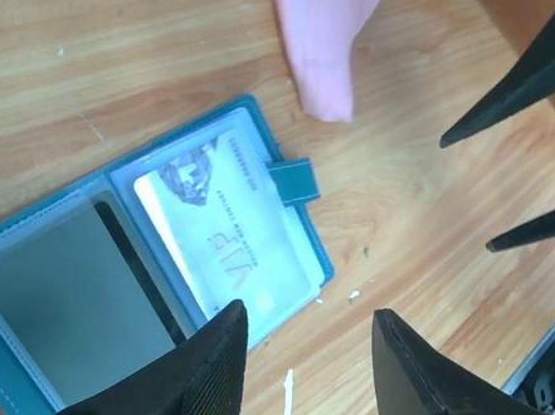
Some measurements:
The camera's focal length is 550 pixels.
How far ahead of your fingertips is the dark grey card at pixel (73, 301), counting only the way the gripper faces?
2.8cm in the pointing direction.
teleop check: sideways distance from claw to the dark grey card at pixel (73, 301)?
I'd say 8.7cm left.
